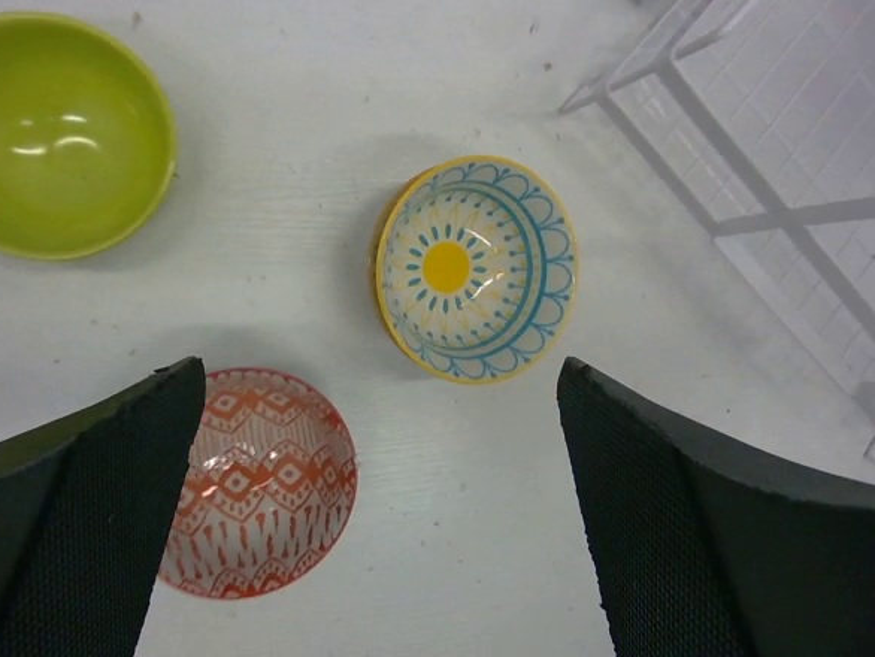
nearer to end effector the lime green bowl located at (47, 126) vs the white floral bowl located at (475, 269) - the white floral bowl
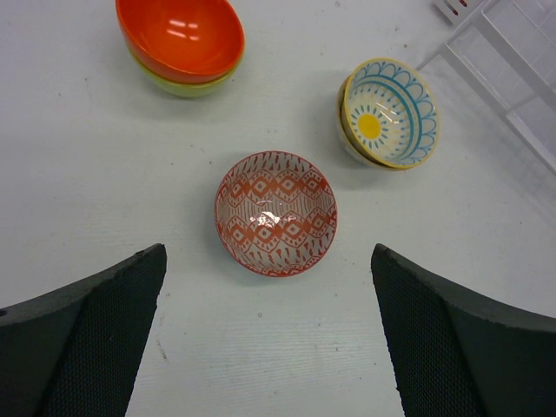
nearer to end effector the orange-red bowl located at (189, 41) vs the pink-red patterned bowl located at (274, 204) - the pink-red patterned bowl
